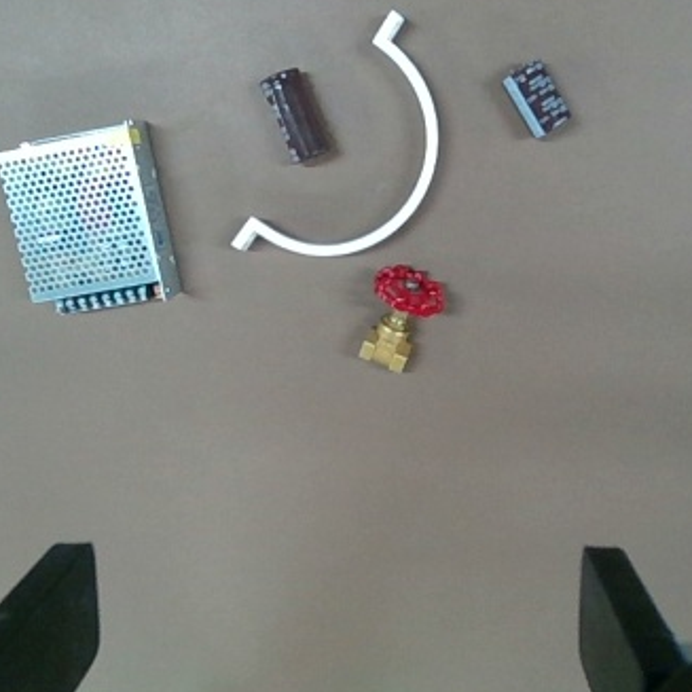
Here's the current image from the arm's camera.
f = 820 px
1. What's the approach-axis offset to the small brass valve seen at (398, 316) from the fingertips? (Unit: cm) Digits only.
43.2
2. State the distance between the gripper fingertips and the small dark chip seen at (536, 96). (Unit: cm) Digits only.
44.0
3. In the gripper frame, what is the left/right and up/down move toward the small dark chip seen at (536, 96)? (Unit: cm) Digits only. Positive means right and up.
10.8, 15.2
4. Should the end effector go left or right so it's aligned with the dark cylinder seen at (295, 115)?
left
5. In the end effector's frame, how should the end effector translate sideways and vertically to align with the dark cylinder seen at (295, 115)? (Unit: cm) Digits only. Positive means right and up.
-5.5, 14.1
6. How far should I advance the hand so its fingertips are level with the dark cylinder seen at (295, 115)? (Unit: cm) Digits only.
41.3
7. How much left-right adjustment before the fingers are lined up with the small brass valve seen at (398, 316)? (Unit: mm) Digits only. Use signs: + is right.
16
